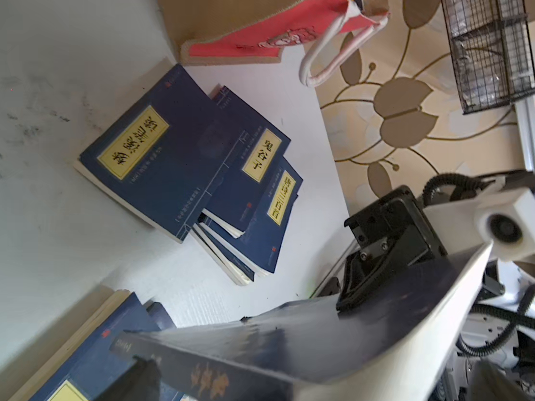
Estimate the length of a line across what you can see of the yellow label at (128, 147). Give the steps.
Physical size ≈ 8.3 cm
Edges: (108, 169), (159, 116)
Size in pixels = sqrt((159 - 108)^2 + (169 - 116)^2) = 74 px
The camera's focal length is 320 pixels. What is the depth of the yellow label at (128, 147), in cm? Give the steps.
Depth = focal length * physical size / size in pixels = 320 * 8.3 / 74 = 35.9 cm
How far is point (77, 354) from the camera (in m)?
0.271
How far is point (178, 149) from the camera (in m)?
0.390
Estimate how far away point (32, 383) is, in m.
0.254
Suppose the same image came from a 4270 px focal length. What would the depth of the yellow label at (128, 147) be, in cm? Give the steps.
Depth = focal length * physical size / size in pixels = 4270 * 8.3 / 74 = 478.9 cm
